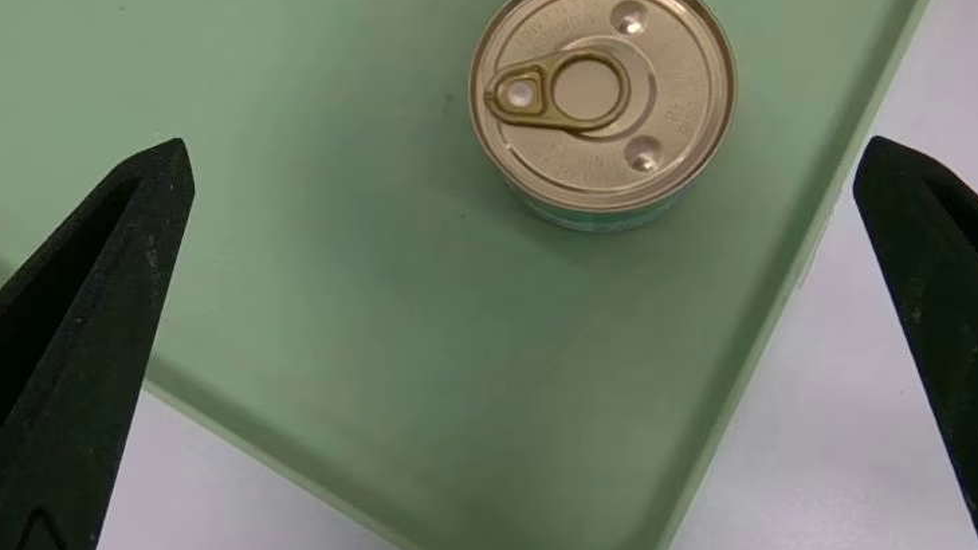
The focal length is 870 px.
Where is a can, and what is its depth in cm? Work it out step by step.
Pixel: (603, 75)
Edges: (505, 178), (704, 4)
Size in pixels = √((704 − 505)² + (178 − 4)²) = 264 px
Actual size ≈ 6.6 cm
Depth = focal length × actual size ÷ size in pixels = 870 × 6.6 ÷ 264 = 21.8 cm
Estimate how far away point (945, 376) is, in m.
0.10
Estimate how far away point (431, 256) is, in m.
0.25
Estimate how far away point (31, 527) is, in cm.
7.3
